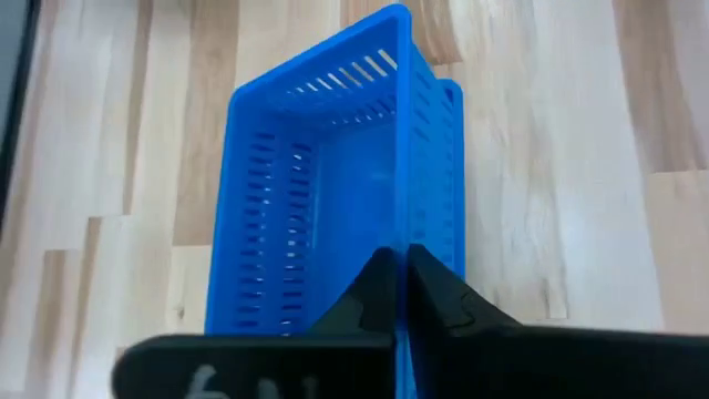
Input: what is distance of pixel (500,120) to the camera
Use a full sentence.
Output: Measured from the camera, pixel (500,120) is 0.221 m away.
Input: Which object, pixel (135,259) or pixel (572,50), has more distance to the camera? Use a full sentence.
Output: Of pixel (135,259) and pixel (572,50), the more distant from the viewpoint is pixel (135,259).
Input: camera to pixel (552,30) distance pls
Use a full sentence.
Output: The camera is separated from pixel (552,30) by 0.223 m.
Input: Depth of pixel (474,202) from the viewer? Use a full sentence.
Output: Pixel (474,202) appears at a camera distance of 0.216 m.
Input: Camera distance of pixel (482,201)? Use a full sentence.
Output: The depth of pixel (482,201) is 0.215 m.
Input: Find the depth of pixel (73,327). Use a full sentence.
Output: Pixel (73,327) is at a depth of 0.279 m.
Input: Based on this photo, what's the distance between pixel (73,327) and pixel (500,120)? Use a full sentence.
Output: Measured in 3D, the distance from pixel (73,327) to pixel (500,120) is 0.348 m.
